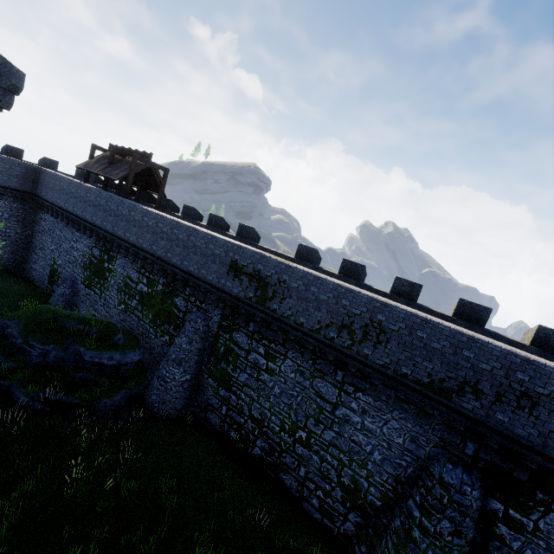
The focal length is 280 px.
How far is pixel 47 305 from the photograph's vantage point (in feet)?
59.6

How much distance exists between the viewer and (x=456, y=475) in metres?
9.45

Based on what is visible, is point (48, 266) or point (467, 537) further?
point (48, 266)

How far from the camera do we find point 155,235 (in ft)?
57.6

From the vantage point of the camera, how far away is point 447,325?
32.1ft

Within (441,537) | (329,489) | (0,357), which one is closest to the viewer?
(441,537)

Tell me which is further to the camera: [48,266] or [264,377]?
[48,266]

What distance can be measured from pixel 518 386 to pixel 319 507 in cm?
963

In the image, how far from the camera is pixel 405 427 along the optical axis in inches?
424

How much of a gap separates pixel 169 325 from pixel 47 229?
60.7ft

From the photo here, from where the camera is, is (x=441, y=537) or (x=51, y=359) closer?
(x=441, y=537)

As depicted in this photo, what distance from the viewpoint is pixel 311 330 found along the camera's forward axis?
40.2 feet

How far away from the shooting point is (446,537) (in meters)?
9.01

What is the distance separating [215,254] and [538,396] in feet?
46.0

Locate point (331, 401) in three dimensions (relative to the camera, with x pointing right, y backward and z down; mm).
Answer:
(2393, -12250, 5493)

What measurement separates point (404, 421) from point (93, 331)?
1623cm

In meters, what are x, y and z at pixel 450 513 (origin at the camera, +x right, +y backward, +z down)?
(5.72, -9.13, 7.81)

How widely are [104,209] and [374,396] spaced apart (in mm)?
21457

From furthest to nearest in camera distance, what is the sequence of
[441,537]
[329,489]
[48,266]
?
1. [48,266]
2. [329,489]
3. [441,537]

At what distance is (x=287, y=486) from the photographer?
43.2 ft

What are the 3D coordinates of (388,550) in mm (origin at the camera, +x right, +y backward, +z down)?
(3972, -9891, 9752)

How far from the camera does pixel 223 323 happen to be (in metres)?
15.3

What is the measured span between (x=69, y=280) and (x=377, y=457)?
84.2ft
